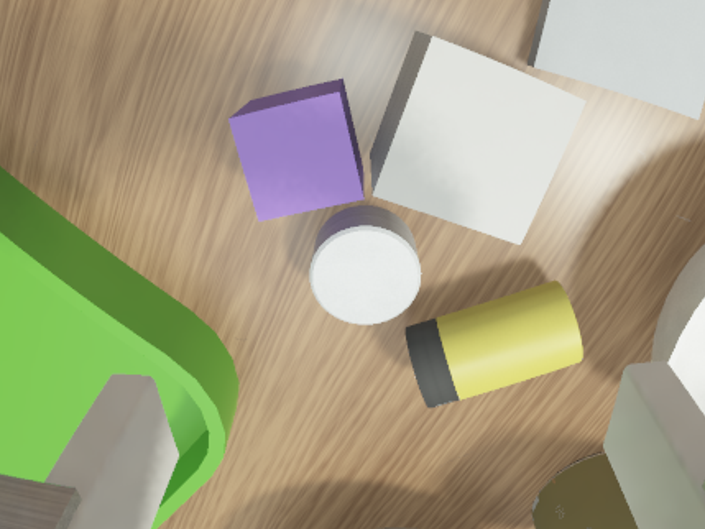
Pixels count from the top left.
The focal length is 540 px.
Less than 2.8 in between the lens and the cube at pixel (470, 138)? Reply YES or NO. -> NO
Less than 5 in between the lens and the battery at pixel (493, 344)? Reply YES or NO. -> NO
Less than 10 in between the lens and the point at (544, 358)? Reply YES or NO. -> YES
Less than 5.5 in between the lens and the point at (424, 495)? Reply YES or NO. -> NO
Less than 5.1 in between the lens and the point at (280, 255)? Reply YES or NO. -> NO
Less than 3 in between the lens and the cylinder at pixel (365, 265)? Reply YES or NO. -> NO
